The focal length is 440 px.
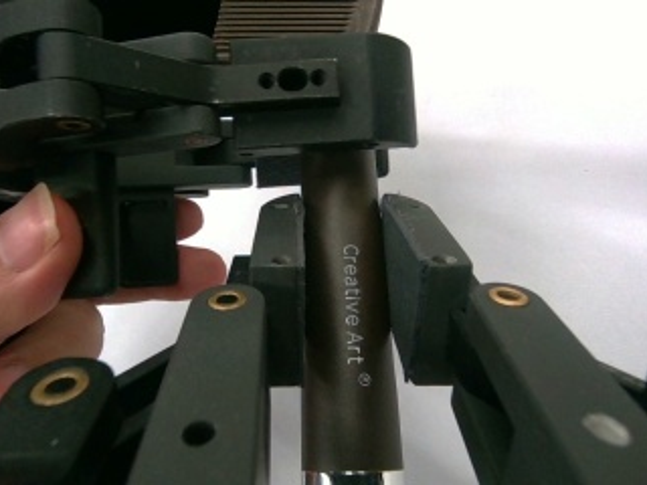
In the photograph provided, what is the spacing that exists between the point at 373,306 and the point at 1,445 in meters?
0.060

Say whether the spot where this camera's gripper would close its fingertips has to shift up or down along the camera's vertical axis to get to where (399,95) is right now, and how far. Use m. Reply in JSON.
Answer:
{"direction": "up", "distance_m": 0.035}

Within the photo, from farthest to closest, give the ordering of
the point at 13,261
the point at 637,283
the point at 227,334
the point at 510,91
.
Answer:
the point at 510,91
the point at 637,283
the point at 13,261
the point at 227,334

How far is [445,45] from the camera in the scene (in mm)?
271

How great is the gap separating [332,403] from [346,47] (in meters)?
0.065

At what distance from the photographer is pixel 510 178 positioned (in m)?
0.188

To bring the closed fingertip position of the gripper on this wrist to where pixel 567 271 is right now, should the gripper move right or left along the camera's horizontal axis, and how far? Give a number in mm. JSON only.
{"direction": "right", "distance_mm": 78}

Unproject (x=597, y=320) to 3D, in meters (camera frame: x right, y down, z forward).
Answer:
(0.086, 0.024, 0.139)

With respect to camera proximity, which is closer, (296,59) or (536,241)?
(296,59)

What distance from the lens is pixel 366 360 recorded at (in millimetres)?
82

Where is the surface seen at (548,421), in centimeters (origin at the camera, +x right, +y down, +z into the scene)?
(2.4, 1.9, 4.7)

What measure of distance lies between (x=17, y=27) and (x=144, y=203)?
7.8 cm

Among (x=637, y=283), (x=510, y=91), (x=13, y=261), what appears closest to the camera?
(x=13, y=261)

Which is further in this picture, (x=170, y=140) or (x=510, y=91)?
(x=510, y=91)

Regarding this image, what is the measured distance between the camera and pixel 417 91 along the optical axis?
259mm

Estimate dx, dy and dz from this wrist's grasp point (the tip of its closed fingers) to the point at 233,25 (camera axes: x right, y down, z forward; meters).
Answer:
(-0.031, -0.069, 0.012)

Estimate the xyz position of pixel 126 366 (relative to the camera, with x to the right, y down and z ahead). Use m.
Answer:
(-0.113, 0.071, 0.248)

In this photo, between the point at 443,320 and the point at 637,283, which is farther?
the point at 637,283

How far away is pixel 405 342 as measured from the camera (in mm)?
80

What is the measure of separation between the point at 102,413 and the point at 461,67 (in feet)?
0.833

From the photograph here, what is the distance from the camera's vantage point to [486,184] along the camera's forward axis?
0.193 meters

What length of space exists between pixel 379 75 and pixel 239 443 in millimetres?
66

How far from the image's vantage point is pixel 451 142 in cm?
21.9

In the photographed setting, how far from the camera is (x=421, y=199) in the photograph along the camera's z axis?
20.7 cm

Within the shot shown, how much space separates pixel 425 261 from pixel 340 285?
0.066 feet

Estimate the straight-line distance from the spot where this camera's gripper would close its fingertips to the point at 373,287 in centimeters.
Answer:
2.6

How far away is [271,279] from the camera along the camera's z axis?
0.071 m
